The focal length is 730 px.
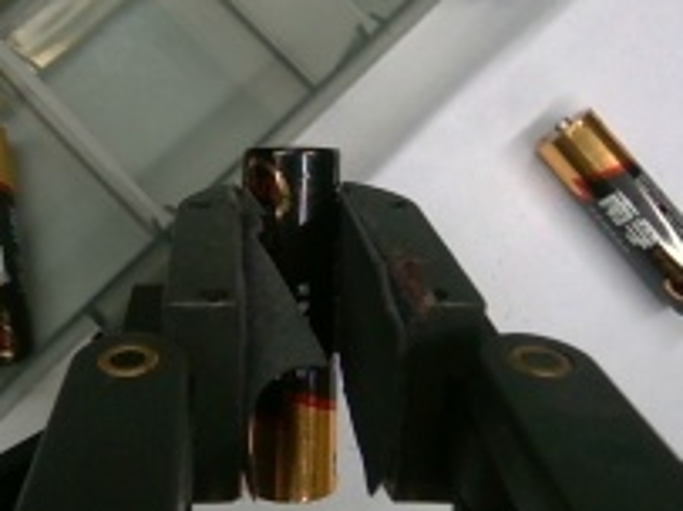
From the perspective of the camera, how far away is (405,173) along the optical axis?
21.4 centimetres

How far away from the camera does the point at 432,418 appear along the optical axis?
8.1 centimetres

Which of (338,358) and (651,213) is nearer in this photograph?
(338,358)

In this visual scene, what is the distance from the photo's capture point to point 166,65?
215mm

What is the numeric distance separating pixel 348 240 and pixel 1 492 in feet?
0.176

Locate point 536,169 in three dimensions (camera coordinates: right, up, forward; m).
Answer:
(0.059, 0.027, 0.239)

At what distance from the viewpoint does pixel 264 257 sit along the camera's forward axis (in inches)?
4.16

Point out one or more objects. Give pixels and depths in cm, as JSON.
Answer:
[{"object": "battery", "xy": [311, 280], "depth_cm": 11.1}]

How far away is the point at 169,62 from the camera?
215 millimetres

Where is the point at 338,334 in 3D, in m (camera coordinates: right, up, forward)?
(-0.001, -0.011, 0.108)

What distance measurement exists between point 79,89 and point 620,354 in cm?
17.5

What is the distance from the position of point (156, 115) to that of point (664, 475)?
178mm

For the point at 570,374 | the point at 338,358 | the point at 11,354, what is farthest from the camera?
the point at 11,354

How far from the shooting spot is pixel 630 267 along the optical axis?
24.3cm

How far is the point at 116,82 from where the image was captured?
0.207 m

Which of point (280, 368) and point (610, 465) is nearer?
point (610, 465)

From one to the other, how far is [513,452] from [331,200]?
0.057 meters

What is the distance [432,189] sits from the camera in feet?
0.710
